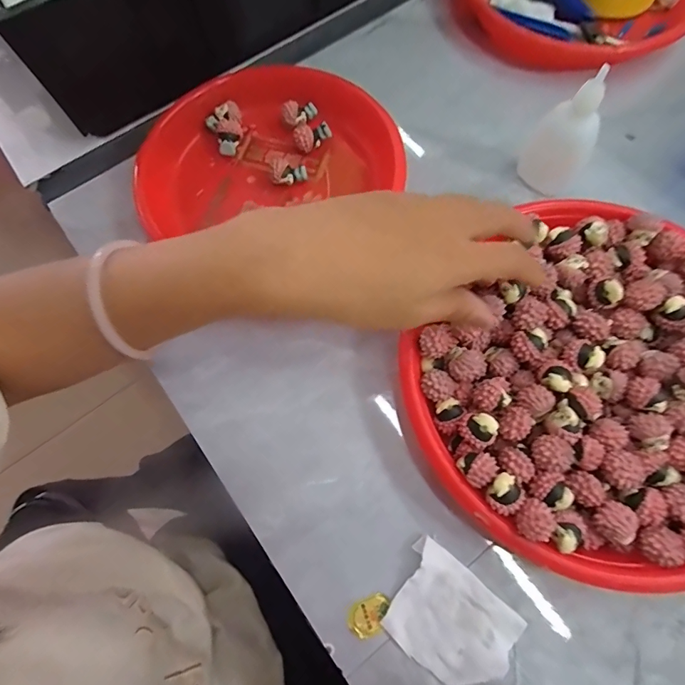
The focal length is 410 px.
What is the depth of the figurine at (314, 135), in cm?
33.2
